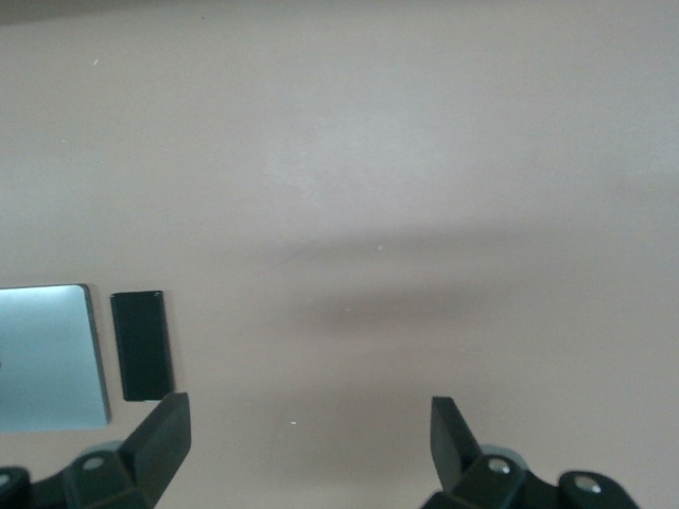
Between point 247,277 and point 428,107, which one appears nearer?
point 428,107

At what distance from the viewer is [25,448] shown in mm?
608

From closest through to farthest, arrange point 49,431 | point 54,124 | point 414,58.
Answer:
point 414,58 < point 54,124 < point 49,431

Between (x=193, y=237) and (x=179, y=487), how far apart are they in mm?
376

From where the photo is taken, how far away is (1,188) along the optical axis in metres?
0.553

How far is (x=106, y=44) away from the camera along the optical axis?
519 mm

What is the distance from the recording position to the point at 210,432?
1.930 ft

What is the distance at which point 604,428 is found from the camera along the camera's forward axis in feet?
1.823

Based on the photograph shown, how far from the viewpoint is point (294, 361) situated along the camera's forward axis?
0.566 m

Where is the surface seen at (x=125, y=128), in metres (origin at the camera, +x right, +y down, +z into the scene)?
(-0.283, -0.167, 0.533)

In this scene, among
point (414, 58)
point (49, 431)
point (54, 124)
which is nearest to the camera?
point (414, 58)

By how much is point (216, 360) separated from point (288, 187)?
0.260 meters

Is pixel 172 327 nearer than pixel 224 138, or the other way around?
pixel 224 138

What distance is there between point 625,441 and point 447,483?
0.584 m

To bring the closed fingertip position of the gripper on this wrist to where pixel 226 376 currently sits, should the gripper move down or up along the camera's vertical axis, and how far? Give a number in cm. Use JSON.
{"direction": "down", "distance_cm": 11.0}

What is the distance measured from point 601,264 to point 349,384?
14.41 inches

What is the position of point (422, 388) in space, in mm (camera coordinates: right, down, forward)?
(110, 182, 561)

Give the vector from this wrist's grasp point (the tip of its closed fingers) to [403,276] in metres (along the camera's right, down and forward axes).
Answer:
(0.092, -0.033, 0.377)

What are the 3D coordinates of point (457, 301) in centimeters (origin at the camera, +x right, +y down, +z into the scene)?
(15.3, 6.0, 54.2)

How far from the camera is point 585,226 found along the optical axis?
519mm

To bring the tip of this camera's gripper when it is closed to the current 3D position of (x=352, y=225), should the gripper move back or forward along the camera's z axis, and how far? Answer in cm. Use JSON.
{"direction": "forward", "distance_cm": 37.1}

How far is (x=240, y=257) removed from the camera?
0.549 meters

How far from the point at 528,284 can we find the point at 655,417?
0.836 ft

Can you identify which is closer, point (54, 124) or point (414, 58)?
point (414, 58)

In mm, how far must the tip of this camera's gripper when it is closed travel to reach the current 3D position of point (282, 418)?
455

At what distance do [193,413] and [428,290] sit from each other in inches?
14.78

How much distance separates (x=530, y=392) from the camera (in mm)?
554
